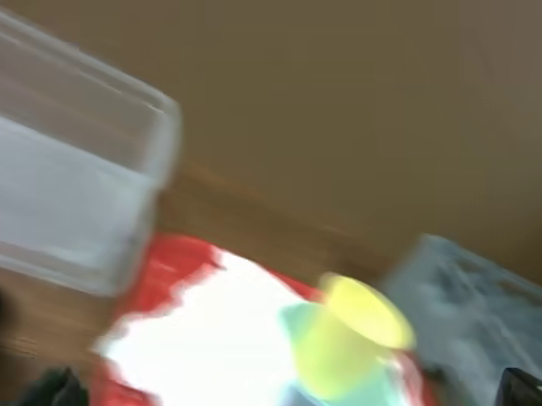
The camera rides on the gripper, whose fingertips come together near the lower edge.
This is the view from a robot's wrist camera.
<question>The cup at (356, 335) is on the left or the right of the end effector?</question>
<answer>right</answer>
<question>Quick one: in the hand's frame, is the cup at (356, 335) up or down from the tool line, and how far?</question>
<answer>down by 12.8 centimetres</answer>
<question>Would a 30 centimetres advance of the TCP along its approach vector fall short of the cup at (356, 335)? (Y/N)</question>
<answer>N</answer>
